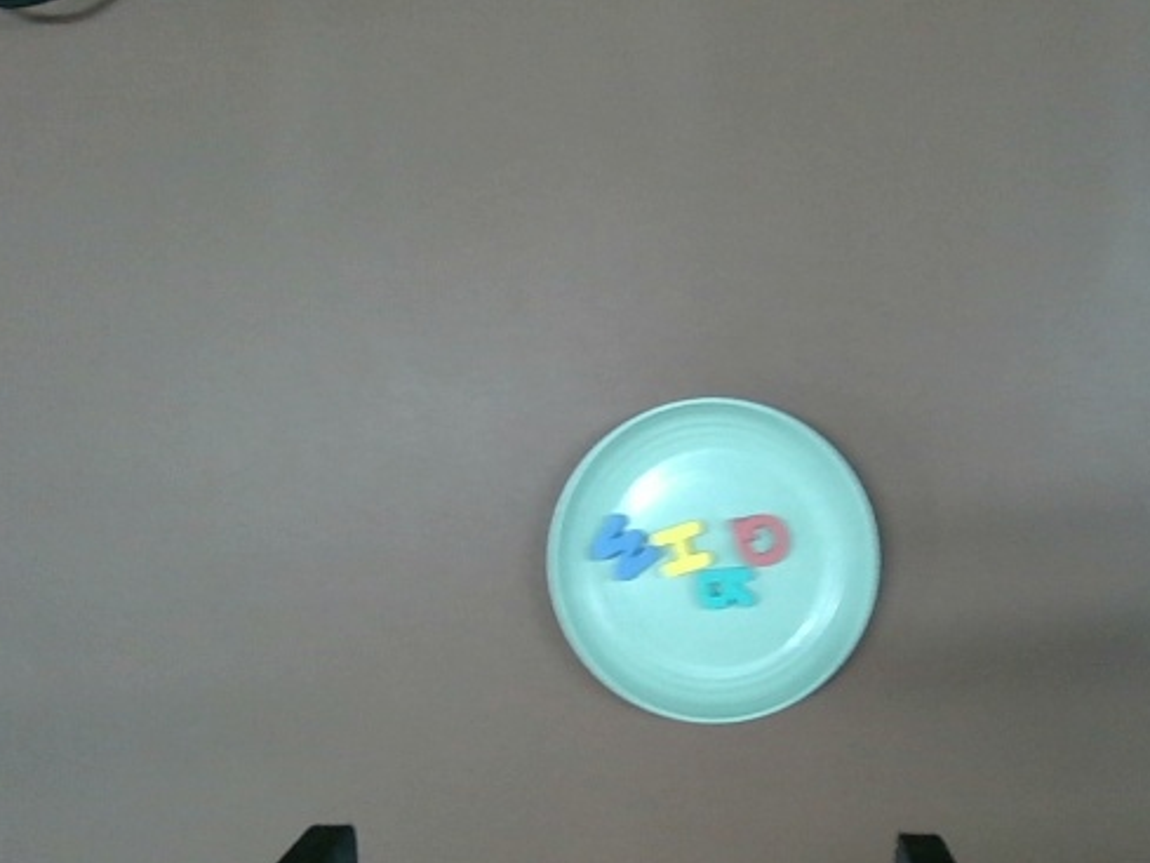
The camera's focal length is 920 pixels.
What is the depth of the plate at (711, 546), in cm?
56.2
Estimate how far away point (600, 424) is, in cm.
58.0
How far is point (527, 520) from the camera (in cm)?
58.6
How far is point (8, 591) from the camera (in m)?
0.61
